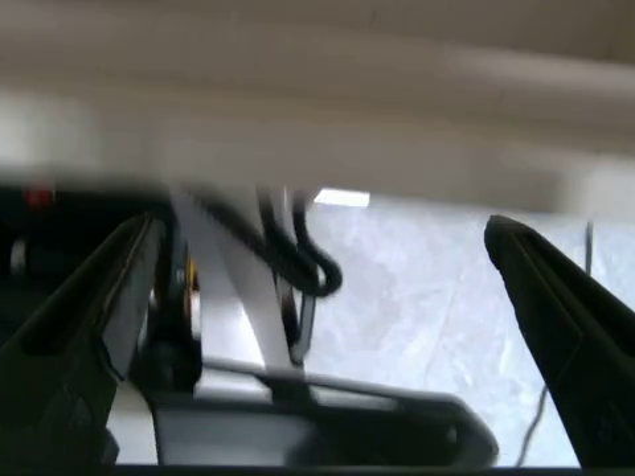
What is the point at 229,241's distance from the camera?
0.44m

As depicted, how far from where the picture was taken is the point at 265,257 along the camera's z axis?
45.4cm

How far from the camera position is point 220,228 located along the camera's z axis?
0.43 metres

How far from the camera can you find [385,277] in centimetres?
76.3

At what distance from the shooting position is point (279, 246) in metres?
0.46

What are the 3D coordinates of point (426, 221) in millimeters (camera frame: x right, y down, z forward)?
(175, -26, 708)

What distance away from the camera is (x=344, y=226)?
70.4 cm

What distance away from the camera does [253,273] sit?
1.517 feet

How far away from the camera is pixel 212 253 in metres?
0.44

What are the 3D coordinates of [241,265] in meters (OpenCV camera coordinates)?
(-0.081, 0.029, 0.454)

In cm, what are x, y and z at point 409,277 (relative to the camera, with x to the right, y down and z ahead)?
(16.0, 6.9, 76.5)

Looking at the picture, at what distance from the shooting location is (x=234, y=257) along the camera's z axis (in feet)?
1.47
